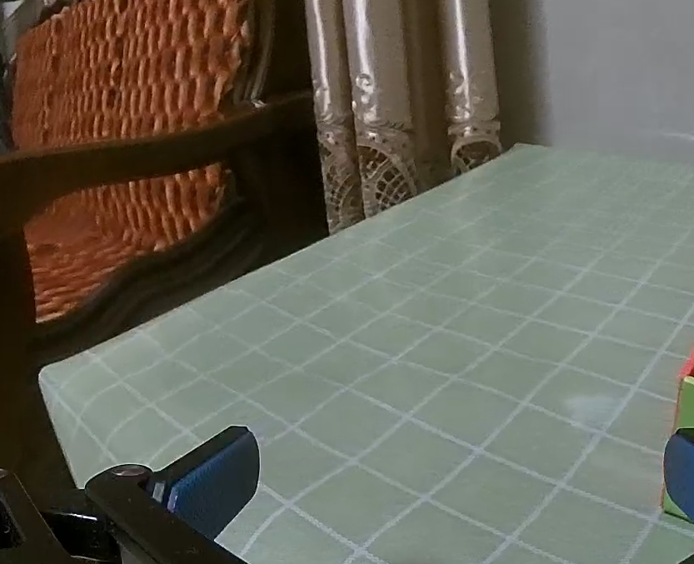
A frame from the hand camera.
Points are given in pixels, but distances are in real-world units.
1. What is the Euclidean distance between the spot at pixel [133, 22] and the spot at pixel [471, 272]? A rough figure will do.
101 cm
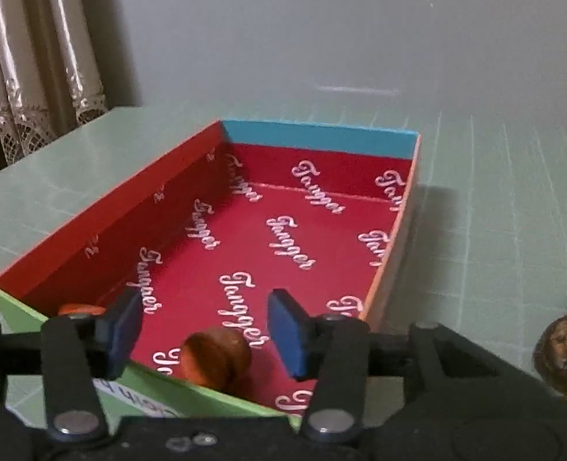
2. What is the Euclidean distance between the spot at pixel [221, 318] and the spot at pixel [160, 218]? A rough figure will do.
10 cm
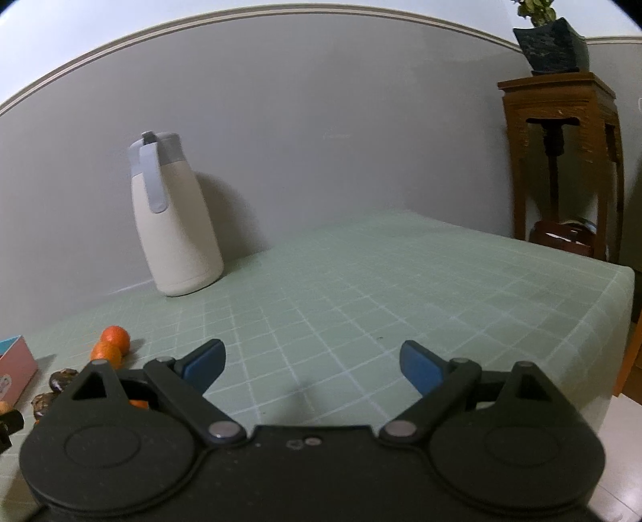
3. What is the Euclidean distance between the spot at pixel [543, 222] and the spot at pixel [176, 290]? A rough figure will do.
102 cm
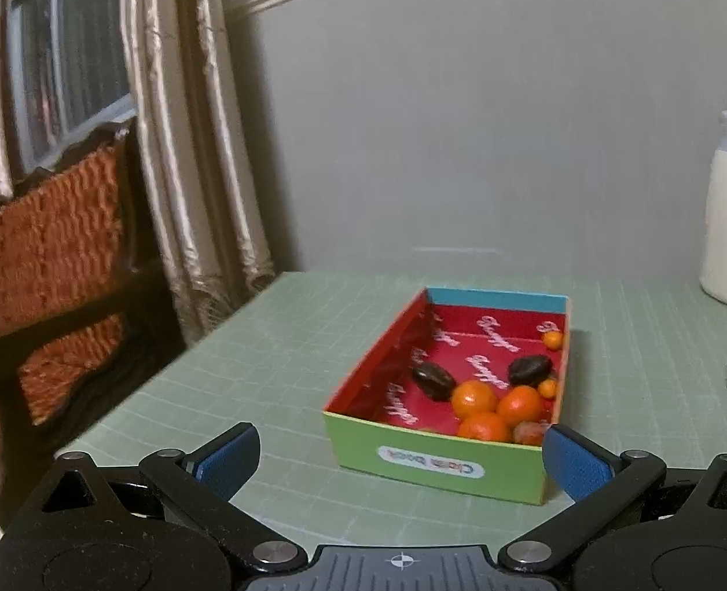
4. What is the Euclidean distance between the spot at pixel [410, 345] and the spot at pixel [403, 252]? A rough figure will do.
35 cm
